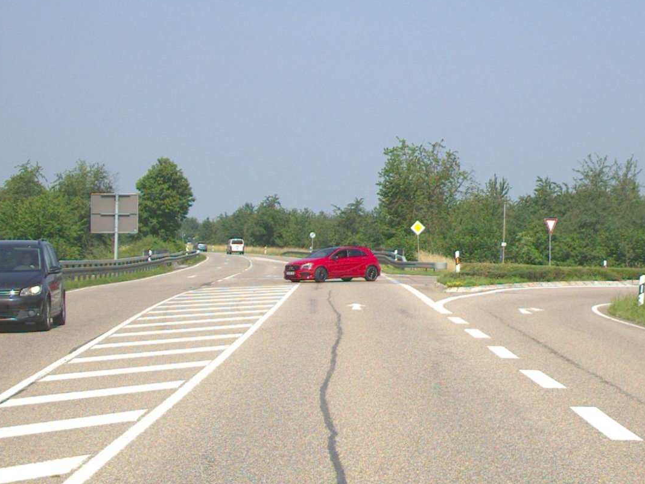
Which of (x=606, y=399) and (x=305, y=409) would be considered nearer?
(x=305, y=409)

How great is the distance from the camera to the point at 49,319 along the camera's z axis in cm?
3693

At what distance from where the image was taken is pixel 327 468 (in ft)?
48.7

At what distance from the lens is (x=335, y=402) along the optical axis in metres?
21.2

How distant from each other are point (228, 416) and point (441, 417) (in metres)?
2.02

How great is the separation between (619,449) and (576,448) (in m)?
0.36

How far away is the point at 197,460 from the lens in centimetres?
1522

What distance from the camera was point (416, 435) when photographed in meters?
17.6

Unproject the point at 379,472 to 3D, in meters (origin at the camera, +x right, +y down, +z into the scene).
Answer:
(0.40, 1.61, 14.51)

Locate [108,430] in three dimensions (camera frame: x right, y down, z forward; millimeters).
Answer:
(-1817, 1598, 17666)

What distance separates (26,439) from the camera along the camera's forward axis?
1681 cm

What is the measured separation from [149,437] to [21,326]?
66.6 feet

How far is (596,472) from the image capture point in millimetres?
14796

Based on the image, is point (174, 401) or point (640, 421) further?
point (174, 401)

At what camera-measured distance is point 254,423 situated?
18.5 meters

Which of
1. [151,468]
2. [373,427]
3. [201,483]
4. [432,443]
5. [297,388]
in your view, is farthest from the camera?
[297,388]

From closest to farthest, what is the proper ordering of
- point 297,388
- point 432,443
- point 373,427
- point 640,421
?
point 432,443 < point 373,427 < point 640,421 < point 297,388

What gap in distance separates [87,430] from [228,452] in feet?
7.06

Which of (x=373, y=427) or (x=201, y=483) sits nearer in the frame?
(x=201, y=483)

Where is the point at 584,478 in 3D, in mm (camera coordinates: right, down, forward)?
(1844, 1656, 14475)

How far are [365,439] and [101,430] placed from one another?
2290mm

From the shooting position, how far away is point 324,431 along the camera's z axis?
58.6 ft

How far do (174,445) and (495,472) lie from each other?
2.96m
